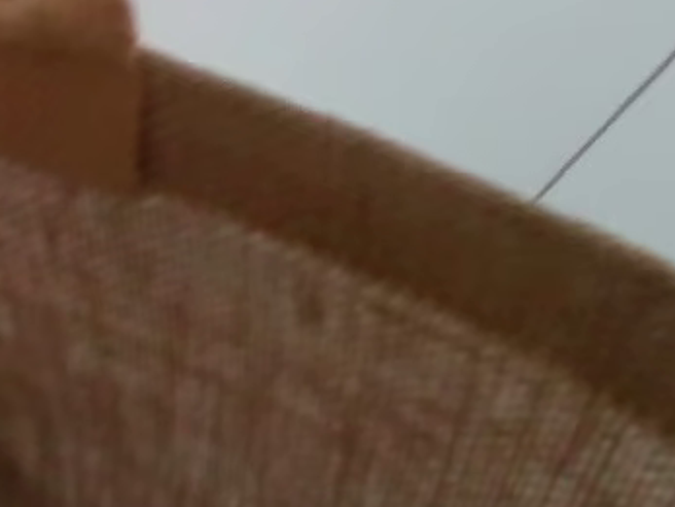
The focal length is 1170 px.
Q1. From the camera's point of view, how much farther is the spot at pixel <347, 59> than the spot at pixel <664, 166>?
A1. about 8.6 centimeters

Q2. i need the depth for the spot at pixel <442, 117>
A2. about 54.7 centimeters

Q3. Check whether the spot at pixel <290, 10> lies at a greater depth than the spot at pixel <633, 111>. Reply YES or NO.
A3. YES

